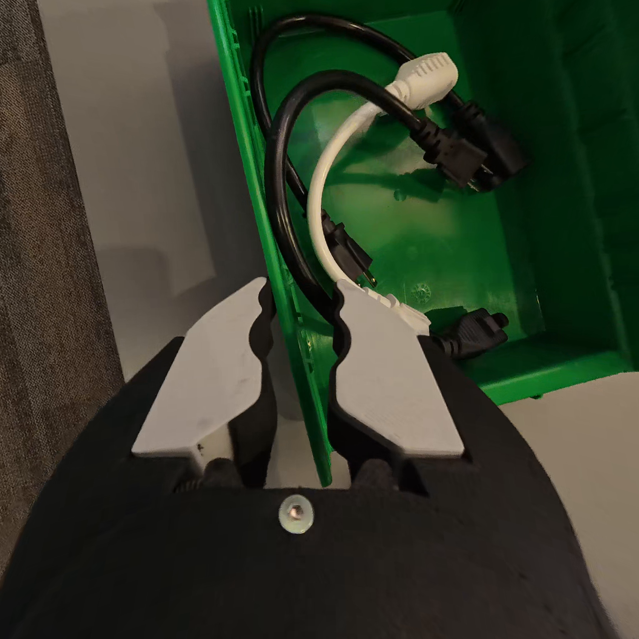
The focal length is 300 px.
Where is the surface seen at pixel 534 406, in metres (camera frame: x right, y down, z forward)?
(0.168, 0.067, 0.253)

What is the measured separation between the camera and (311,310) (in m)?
0.213

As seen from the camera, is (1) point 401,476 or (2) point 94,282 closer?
(1) point 401,476

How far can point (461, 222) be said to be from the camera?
0.233 meters

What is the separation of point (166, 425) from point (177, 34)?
27.1 centimetres

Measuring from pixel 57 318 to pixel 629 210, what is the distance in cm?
116.0

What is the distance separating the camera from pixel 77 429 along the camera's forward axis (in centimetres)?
87.6

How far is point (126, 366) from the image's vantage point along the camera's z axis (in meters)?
0.208

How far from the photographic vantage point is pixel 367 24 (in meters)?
0.212

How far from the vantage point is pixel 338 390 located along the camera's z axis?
7.7cm

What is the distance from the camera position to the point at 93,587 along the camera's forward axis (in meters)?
0.043

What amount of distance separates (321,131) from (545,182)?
0.159 meters

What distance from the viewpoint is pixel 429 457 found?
6.5cm

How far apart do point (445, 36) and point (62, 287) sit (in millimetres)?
1063

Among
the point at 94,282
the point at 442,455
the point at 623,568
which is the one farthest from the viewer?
the point at 94,282

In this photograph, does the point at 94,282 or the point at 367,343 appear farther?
the point at 94,282

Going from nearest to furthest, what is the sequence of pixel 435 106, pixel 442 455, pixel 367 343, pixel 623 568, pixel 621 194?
1. pixel 442 455
2. pixel 367 343
3. pixel 621 194
4. pixel 435 106
5. pixel 623 568

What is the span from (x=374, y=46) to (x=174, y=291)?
226mm

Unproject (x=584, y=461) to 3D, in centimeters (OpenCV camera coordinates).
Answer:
(21.0, 11.1, 26.0)

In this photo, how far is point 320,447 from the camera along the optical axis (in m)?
0.142

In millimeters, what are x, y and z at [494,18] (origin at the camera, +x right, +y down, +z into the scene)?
(122, -212, 208)

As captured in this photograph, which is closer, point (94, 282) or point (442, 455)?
point (442, 455)

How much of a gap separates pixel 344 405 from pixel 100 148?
244mm
